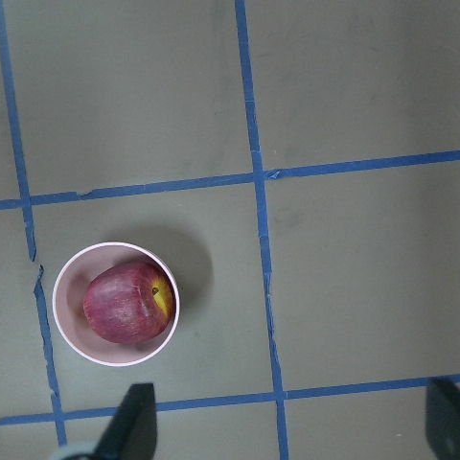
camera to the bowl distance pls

about 0.451 m

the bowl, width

about 0.118 m

